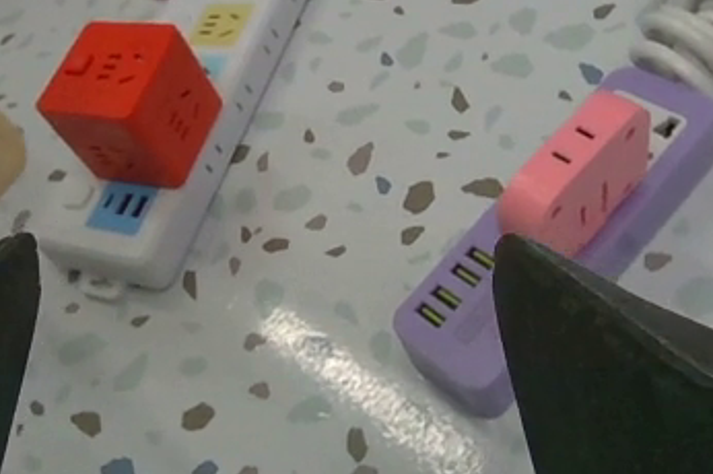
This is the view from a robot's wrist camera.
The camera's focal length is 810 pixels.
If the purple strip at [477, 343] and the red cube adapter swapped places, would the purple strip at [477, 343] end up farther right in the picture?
No.
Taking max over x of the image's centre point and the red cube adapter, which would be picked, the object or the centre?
The centre.
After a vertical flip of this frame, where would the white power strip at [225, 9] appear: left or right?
Left.
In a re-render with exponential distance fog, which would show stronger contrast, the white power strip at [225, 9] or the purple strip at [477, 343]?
The purple strip.
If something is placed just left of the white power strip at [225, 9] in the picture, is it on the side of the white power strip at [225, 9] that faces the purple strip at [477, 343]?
No.
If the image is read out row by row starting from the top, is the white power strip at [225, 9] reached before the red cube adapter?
Yes.
